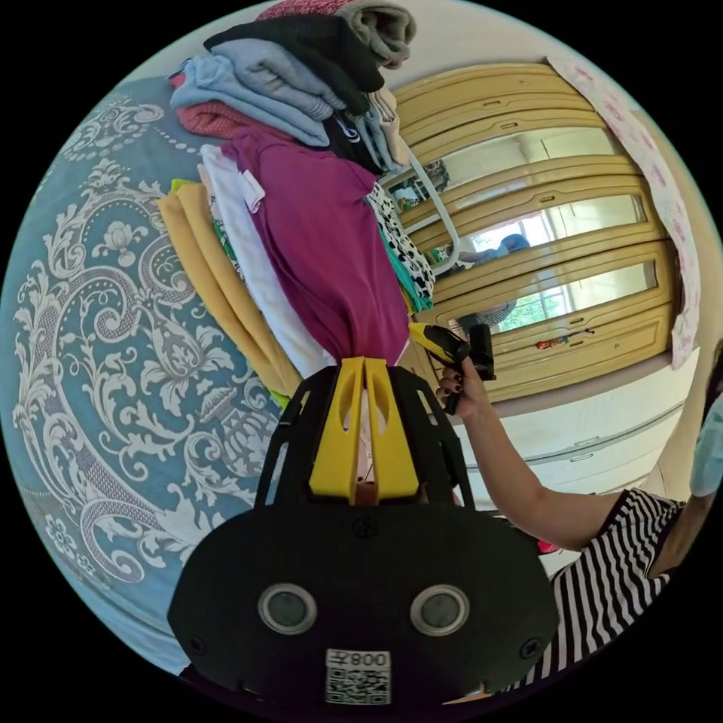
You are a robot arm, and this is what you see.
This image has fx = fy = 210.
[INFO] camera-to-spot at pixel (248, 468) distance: 26.3 cm
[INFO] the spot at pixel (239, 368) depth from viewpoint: 28.7 cm
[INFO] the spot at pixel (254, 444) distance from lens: 28.1 cm
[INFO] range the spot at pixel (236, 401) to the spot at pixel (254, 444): 6.9 cm
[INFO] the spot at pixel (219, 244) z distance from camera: 25.0 cm
